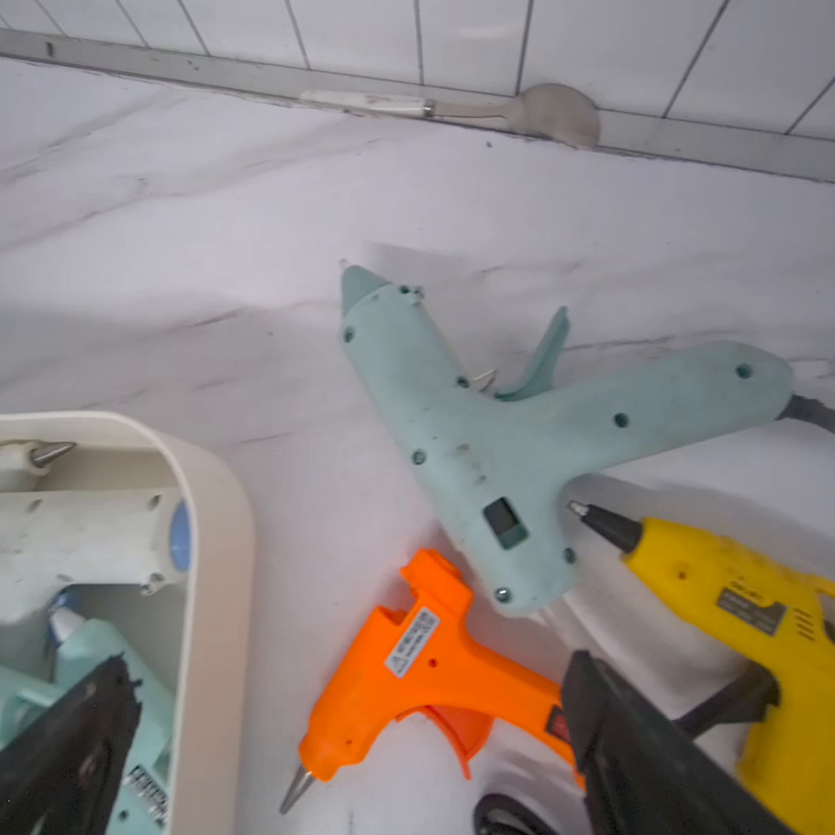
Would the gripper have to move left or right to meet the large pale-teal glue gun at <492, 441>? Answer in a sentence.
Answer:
In the photo, the large pale-teal glue gun at <492, 441> is found to the right of the gripper.
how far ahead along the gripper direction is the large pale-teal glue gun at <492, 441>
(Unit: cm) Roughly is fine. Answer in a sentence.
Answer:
In the pointing direction, the distance still to close between the jaws and the large pale-teal glue gun at <492, 441> is 11 cm.
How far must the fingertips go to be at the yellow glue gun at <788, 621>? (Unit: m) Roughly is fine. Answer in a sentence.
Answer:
The Euclidean distance from the gripper fingertips to the yellow glue gun at <788, 621> is 0.17 m.
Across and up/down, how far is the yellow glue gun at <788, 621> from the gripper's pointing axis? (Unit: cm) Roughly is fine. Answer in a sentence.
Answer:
To line the gripper up with the yellow glue gun at <788, 621> in its own frame, it should move 16 cm right and 5 cm down.
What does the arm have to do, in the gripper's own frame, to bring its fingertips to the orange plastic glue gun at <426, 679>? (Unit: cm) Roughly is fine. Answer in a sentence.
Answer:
In the end effector's own frame, reaching the orange plastic glue gun at <426, 679> takes a move of 3 cm right, 9 cm down and 7 cm forward.
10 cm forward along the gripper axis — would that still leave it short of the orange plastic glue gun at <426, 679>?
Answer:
No.
